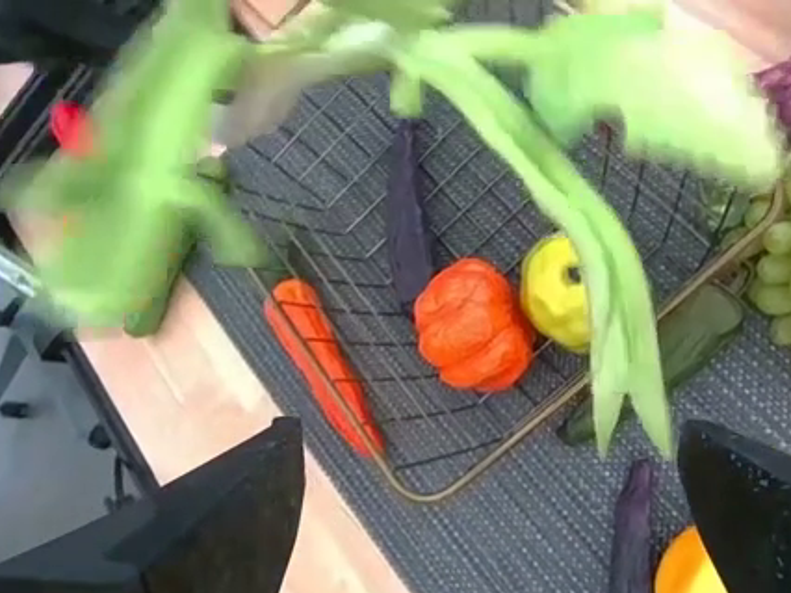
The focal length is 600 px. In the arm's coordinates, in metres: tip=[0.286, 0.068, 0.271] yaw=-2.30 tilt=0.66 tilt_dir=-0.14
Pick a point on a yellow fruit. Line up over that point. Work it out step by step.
Yellow fruit: pixel (554, 307)
Spot straight below the gripper: (645, 446)
Gap right in the image ≈ -0.038 m
Gap up in the image ≈ 0.076 m
Image right, in the arm's axes = (cos(yaw), sin(yaw)) = (cos(-2.30), sin(-2.30)) = (-0.666, -0.746)
Image up, in the arm's axes = (-sin(yaw), cos(yaw)) = (0.746, -0.666)
Move = gap right × image right + gap up × image up = -0.038 × (-0.666, -0.746) + 0.076 × (0.746, -0.666) = (0.082, -0.022) m
New position = tip + move = (0.286, 0.068) + (0.082, -0.022) = (0.368, 0.046) m
Distance to move = √(0.082² + (-0.022)²) = 0.085 m
Already lined up (within 0.02 m)? 0.085 ≥ 0.02, so no
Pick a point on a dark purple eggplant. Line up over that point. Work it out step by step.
Dark purple eggplant: pixel (409, 235)
Spot straight below the gripper: (645, 446)
Gap right in the image ≈ -0.150 m
Gap up in the image ≈ 0.147 m
Image right, in the arm's axes = (cos(yaw), sin(yaw)) = (cos(-2.30), sin(-2.30)) = (-0.666, -0.746)
Image up, in the arm's axes = (-sin(yaw), cos(yaw)) = (0.746, -0.666)
Move = gap right × image right + gap up × image up = -0.150 × (-0.666, -0.746) + 0.147 × (0.746, -0.666) = (0.210, 0.014) m
New position = tip + move = (0.286, 0.068) + (0.210, 0.014) = (0.496, 0.082) m
Distance to move = √(0.210² + 0.014²) = 0.210 m
Already lined up (within 0.02 m)? 0.210 ≥ 0.02, so no
